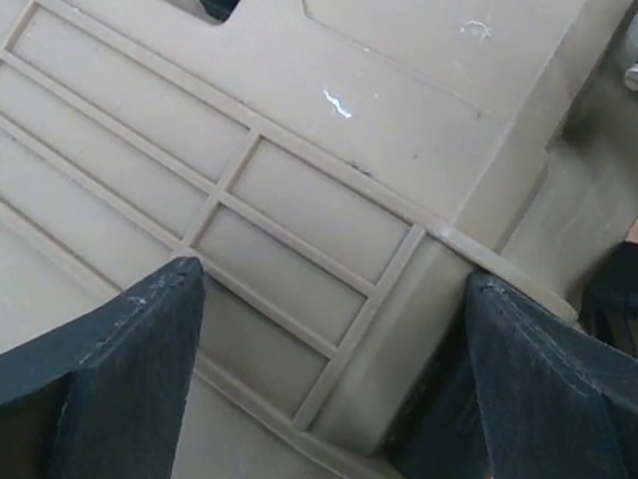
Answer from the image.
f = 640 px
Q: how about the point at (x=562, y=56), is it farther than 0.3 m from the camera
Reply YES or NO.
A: NO
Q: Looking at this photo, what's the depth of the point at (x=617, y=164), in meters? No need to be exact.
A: 0.16 m
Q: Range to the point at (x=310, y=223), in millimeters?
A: 149 mm
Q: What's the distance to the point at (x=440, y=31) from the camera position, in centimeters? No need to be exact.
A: 15 cm
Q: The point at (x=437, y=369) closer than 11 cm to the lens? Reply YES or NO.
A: NO
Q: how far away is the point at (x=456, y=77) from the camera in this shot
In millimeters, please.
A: 146 mm
